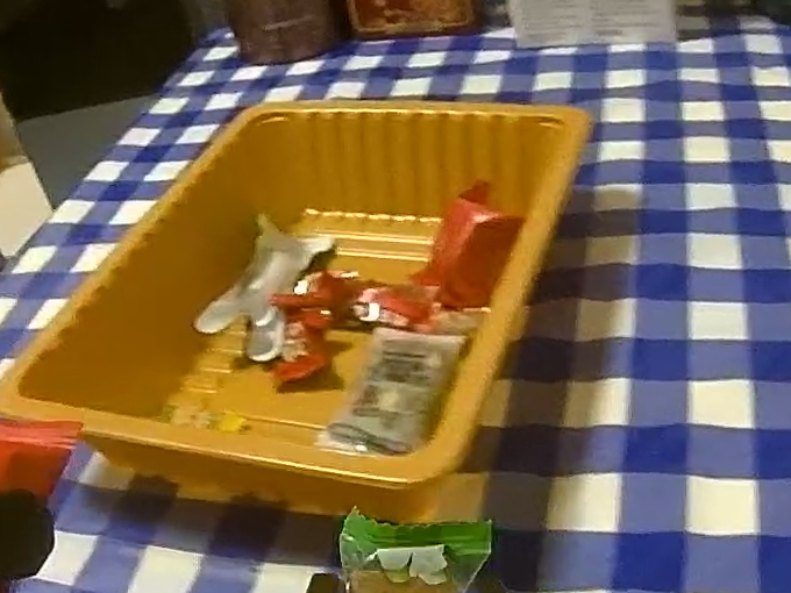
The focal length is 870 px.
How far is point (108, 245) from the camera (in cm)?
55.9
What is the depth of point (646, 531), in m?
0.321
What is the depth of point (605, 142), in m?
0.539
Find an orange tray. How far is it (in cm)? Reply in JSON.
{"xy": [364, 174], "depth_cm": 51.1}
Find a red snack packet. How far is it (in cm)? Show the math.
Pixel: (475, 237)
Edges: (445, 303), (490, 206)
Apparent size = √((490 − 445)² + (303 − 206)²) = 107 px
Real size ≈ 5.4 cm
Distance = focal length × real size ÷ apparent size = 870 × 5.4 ÷ 107 = 43.9 cm
